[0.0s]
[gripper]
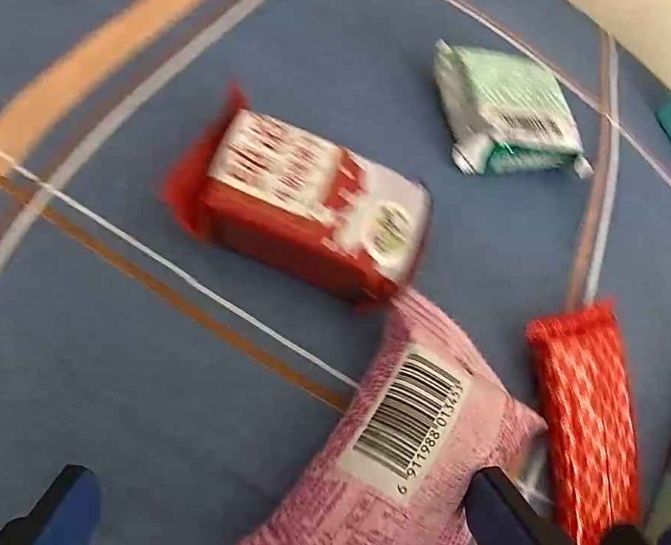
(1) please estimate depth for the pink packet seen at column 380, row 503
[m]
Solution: 0.10 m
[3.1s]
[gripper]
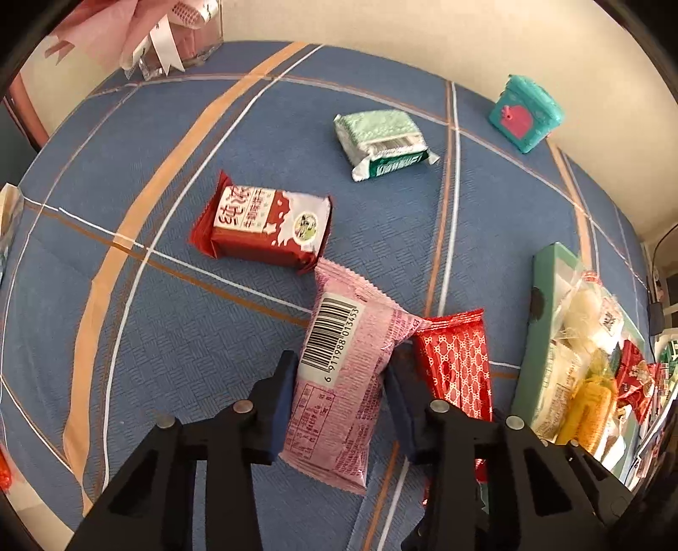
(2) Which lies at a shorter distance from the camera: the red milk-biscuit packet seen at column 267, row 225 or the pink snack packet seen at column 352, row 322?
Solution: the pink snack packet
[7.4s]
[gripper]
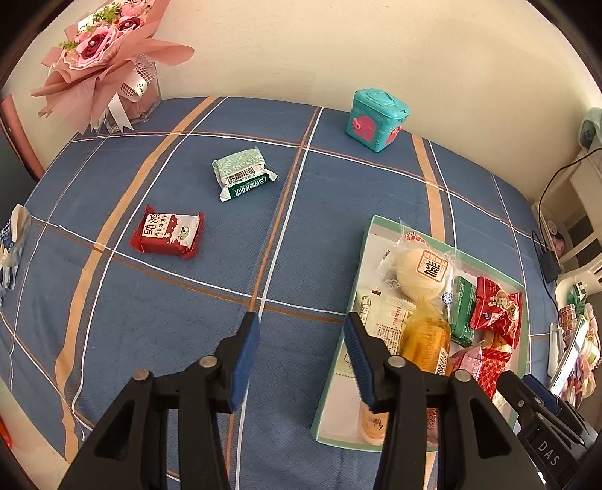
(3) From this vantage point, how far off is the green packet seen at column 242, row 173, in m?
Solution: 0.25 m
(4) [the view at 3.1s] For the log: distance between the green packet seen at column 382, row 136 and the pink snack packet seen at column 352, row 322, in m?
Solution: 0.14 m
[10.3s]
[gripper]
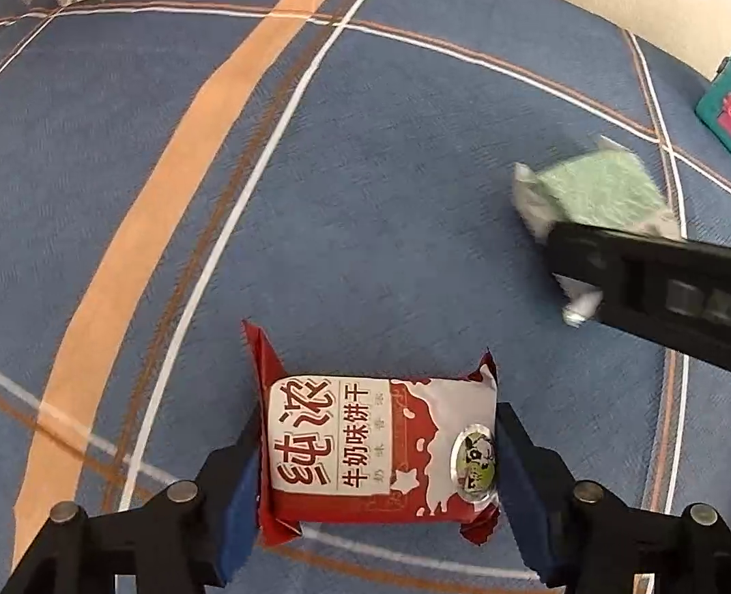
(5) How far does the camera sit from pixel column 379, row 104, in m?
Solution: 0.17 m
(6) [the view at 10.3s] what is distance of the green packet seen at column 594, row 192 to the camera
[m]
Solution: 0.14 m
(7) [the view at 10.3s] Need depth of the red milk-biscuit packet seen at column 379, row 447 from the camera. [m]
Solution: 0.10 m
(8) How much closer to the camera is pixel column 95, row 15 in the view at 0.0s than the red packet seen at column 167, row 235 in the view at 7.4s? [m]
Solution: 0.04 m
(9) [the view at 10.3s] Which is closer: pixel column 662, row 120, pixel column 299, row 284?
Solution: pixel column 299, row 284
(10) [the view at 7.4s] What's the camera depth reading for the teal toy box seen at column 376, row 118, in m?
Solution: 0.29 m
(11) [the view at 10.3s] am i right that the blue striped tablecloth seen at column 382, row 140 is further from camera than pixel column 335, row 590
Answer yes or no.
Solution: yes
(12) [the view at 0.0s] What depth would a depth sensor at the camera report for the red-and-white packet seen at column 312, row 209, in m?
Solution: 0.13 m
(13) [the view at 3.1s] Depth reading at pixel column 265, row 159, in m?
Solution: 0.17 m
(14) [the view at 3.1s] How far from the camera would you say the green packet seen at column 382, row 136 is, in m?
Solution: 0.17 m
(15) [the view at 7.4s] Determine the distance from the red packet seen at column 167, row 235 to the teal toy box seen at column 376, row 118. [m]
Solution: 0.32 m
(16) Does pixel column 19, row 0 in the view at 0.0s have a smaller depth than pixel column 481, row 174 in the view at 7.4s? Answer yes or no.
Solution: yes
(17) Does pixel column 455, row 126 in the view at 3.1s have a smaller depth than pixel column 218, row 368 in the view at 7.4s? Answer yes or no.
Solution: no
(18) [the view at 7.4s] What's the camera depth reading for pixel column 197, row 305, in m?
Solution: 0.21 m
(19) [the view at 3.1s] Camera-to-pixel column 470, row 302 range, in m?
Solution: 0.16 m
